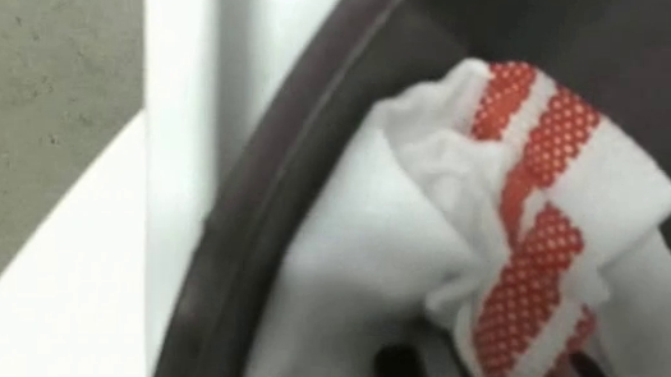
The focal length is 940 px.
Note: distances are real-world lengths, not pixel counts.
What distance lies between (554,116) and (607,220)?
1.9cm

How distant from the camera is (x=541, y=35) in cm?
16.6

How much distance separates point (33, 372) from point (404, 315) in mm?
81

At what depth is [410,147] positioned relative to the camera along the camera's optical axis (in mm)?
157

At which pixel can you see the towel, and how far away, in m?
(354, 258), 0.154 m

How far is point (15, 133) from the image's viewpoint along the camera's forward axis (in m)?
0.952

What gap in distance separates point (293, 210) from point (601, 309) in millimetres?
54

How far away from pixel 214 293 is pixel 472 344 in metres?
0.043

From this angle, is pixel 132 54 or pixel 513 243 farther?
pixel 132 54

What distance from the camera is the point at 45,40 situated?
943mm

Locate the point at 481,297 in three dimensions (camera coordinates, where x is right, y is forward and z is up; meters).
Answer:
(0.024, 0.153, -0.018)

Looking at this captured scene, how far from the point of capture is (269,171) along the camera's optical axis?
15.5 centimetres

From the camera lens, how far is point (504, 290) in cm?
15.2

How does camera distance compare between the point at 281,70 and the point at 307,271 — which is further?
the point at 281,70

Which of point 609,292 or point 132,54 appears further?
point 132,54

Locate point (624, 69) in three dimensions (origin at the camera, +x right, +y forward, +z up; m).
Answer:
(0.051, 0.170, 0.021)

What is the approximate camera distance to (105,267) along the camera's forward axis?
0.599 ft

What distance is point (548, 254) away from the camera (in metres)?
0.153
